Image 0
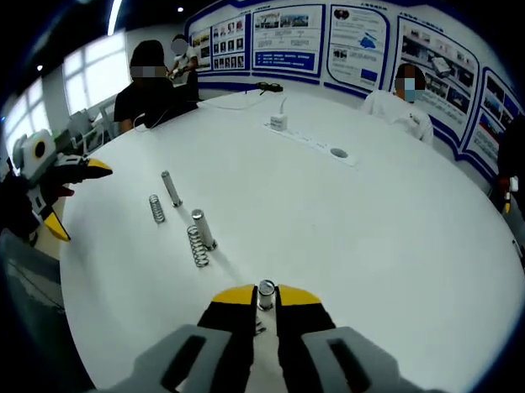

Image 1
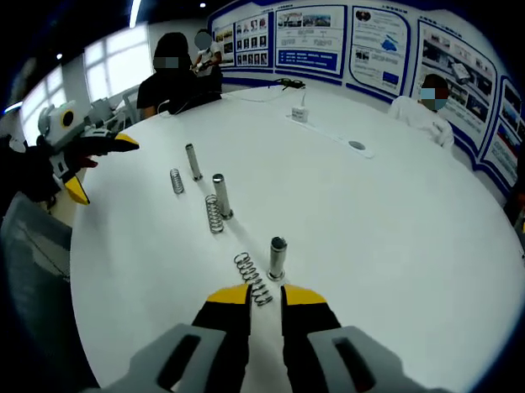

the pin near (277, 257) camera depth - 0.119 m
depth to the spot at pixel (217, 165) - 0.283 m
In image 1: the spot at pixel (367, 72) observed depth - 1.329 m
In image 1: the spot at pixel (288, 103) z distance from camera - 0.569 m
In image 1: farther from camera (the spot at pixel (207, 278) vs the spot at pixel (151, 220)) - the spot at pixel (151, 220)
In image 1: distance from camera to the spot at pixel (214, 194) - 0.232 m
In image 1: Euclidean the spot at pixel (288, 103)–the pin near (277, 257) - 0.592 m
